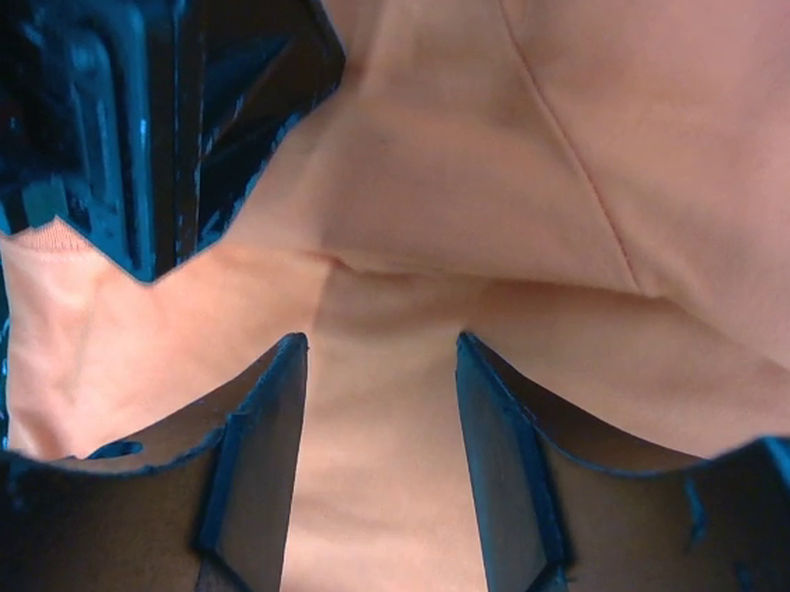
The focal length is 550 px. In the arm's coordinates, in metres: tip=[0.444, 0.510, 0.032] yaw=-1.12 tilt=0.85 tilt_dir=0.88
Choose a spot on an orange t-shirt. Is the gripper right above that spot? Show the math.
Orange t-shirt: at (564, 164)
Spot straight below the gripper: (396, 337)
Gap right in the picture ≈ 0.046 m
Gap up in the picture ≈ 0.049 m
Picture right, in the arm's axes = (cos(yaw), sin(yaw)) = (cos(-1.12), sin(-1.12)) = (0.436, -0.900)
Picture up, in the arm's axes = (-sin(yaw), cos(yaw)) = (0.900, 0.436)
Move = gap right × picture right + gap up × picture up = 0.046 × (0.436, -0.900) + 0.049 × (0.900, 0.436) = (0.064, -0.020) m
New position = tip + move = (0.444, 0.510) + (0.064, -0.020) = (0.508, 0.490) m
Distance to move = √(0.064² + (-0.020)²) = 0.067 m
Lined up (within 0.02 m)? 0.067 ≥ 0.02, so no
